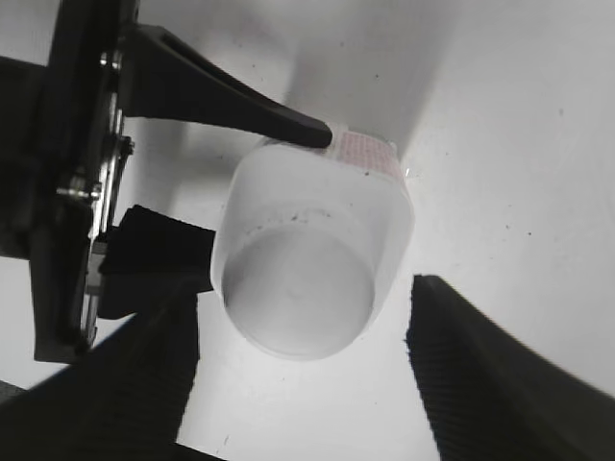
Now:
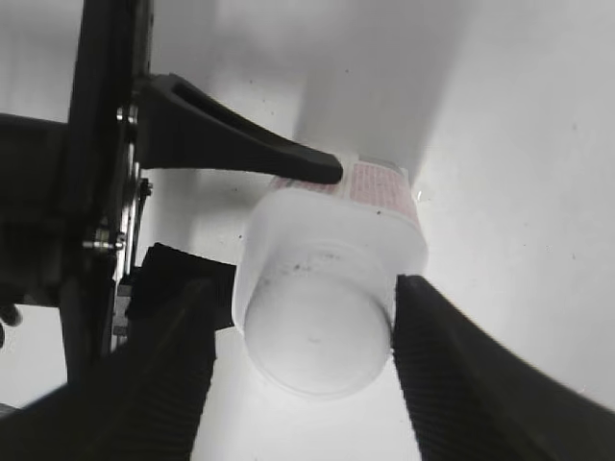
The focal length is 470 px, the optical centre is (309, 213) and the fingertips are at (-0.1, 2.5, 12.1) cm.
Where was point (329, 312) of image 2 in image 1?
[311, 269]
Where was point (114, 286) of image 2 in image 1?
[89, 244]
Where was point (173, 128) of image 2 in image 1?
[159, 76]
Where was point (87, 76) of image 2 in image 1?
[71, 16]
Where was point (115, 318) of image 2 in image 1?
[88, 277]
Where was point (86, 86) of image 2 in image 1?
[70, 27]
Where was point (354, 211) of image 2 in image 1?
[341, 171]
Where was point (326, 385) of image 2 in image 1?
[307, 345]
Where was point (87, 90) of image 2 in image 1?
[71, 31]
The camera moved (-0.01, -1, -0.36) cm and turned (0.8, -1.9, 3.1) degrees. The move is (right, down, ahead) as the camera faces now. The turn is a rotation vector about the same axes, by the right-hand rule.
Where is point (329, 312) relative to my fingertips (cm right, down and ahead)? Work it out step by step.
In image 1: (311, 269)
Lens distortion: small
With the camera's turn undone = (311, 269) rotated by (-0.8, 1.9, -3.1) degrees = (330, 275)
Shift in y = 275 - 312 = -37 px
Pixels from centre = 275 - 213 = 62 px
Depth = (focal length * move down - pixels from centre * move ahead) / shift = (470 * (-1) - 62 * (-0.36)) / (-37) = (-470 - (-22.32)) / (-37) = -447.68 / (-37) = 12.1 cm
Right of the camera = (x - centre x) * depth / focal length = (329 - 309) * 12.1 / 470 = 0.5 cm
Down from the camera = (y - centre y) * depth / focal length = (312 - 213) * 12.1 / 470 = 2.5 cm
Offset = (right, down, depth) - fingertips = (0.5, 2.5, 12.1) - (-0.1, 2.5, 12.1) = (0.6, 0.0, 0.0) cm
If I closed now, would that point be between the fingertips? yes
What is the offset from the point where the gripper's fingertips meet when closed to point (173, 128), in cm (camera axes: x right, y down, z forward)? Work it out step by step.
In image 1: (159, 76)
Lens distortion: small
With the camera's turn undone = (159, 76) rotated by (-0.8, 1.9, -3.1) degrees = (170, 92)
Shift in y = 92 - 128 = -36 px
Pixels from centre = 92 - 213 = -121 px
Depth = (focal length * move down - pixels from centre * move ahead) / shift = (470 * (-1) - (-121) * (-0.36)) / (-36) = (-470 - 43.56) / (-36) = -513.56 / (-36) = 14.3 cm
Right of the camera = (x - centre x) * depth / focal length = (173 - 309) * 14.3 / 470 = -4.1 cm
Down from the camera = (y - centre y) * depth / focal length = (128 - 213) * 14.3 / 470 = -2.6 cm
Offset = (right, down, depth) - fingertips = (-4.1, -2.6, 14.3) - (-0.1, 2.5, 12.1) = (-4.0, -5.1, 2.2) cm
If I closed now, would that point be between the fingertips? no
